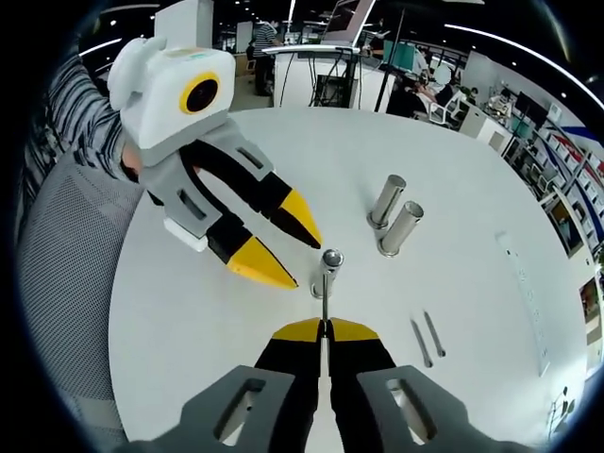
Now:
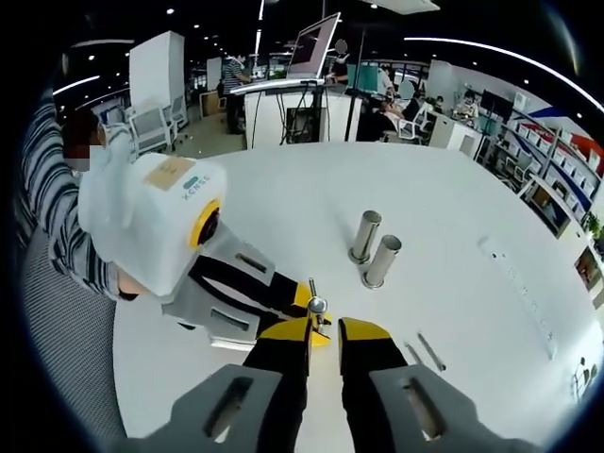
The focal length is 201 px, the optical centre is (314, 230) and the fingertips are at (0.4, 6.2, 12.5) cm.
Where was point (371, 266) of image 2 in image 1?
[388, 233]
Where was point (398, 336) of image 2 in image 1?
[405, 310]
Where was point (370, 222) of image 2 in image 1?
[395, 185]
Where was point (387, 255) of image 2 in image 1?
[407, 223]
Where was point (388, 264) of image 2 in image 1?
[406, 233]
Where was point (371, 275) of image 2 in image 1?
[387, 242]
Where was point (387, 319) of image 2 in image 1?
[396, 291]
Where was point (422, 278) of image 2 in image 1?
[436, 256]
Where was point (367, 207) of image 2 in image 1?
[392, 172]
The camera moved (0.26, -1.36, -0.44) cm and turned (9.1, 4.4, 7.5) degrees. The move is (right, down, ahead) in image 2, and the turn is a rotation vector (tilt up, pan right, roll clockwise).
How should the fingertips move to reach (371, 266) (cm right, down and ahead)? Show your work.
Same point in image 1: (388, 233)
Lens distortion: too large to triangulate
Depth ≈ 19.5 cm
Right of the camera ≈ 5.8 cm
Down from the camera ≈ 3.6 cm
From the fingertips = (right, down, depth) − fingertips = (5.8, 3.6, 19.5) − (0.4, 6.2, 12.5) = (5.4, -2.6, 7.0) cm
Between the fingers? no
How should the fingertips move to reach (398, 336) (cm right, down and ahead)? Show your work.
Same point in image 1: (405, 310)
Lens distortion: too large to triangulate
Depth ≈ 16.5 cm
Right of the camera ≈ 8.3 cm
Down from the camera ≈ 10.4 cm
From the fingertips = (right, down, depth) − fingertips = (8.3, 10.4, 16.5) − (0.4, 6.2, 12.5) = (7.9, 4.2, 4.0) cm
Between the fingers? no
